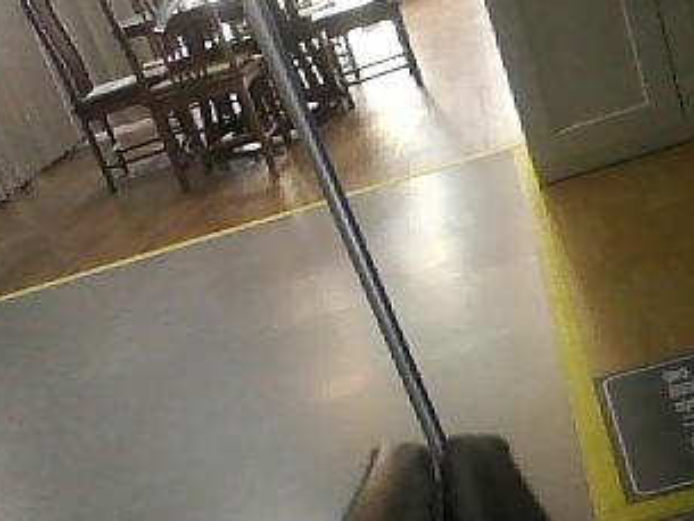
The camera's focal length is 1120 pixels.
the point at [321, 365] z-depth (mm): 2797
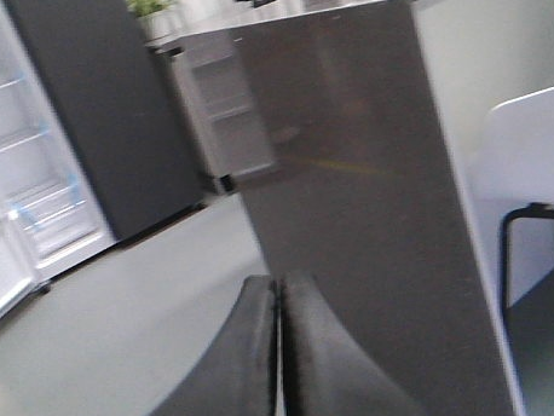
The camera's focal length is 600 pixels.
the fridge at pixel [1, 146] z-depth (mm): 2959
